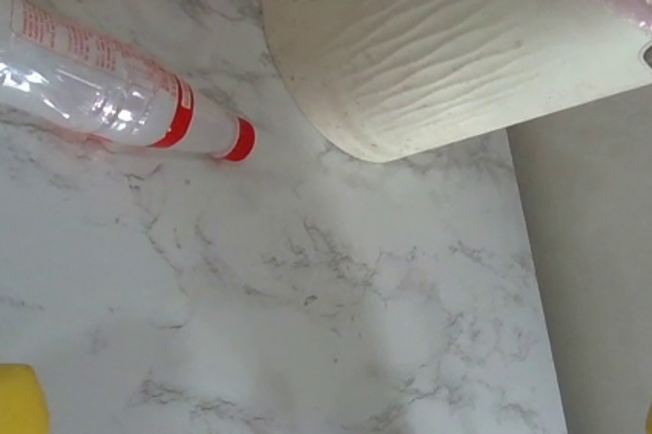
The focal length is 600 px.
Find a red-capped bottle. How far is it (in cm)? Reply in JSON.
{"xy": [52, 62], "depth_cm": 28.4}
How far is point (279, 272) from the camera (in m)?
0.431
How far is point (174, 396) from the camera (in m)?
0.344
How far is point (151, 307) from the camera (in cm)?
34.8
